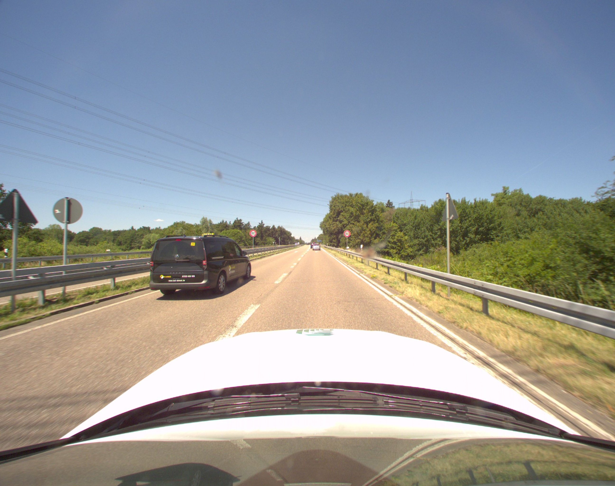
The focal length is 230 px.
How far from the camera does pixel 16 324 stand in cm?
446

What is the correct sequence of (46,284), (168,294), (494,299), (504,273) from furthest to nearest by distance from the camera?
(504,273)
(46,284)
(168,294)
(494,299)

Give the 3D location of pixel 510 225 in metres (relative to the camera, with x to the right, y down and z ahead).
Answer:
(47.90, -3.76, 55.48)

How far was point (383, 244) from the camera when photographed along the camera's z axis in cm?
4337

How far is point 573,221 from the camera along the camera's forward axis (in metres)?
6.24

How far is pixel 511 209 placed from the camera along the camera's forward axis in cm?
6641

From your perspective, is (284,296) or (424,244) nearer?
(284,296)

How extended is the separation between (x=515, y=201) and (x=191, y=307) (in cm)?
9493

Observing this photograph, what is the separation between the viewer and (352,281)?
9226 mm

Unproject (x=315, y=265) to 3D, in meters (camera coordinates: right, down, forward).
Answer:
(0.27, 1.63, 15.90)

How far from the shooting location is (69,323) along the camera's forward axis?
4.60 m

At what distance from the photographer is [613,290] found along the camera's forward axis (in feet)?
15.2

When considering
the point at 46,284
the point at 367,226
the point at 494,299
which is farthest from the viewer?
the point at 367,226

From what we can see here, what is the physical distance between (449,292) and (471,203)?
206 feet

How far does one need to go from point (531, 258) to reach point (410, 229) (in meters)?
53.5

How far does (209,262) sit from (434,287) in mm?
7053

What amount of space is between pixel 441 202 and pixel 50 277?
6525 centimetres

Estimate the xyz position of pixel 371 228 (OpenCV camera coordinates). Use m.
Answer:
(9.35, -2.07, 35.98)

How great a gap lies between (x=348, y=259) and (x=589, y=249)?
14.8m

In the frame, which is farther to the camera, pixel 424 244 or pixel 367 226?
pixel 424 244

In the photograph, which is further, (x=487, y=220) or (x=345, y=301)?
(x=487, y=220)

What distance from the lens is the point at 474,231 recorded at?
51924 millimetres

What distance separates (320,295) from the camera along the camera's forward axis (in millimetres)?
6685
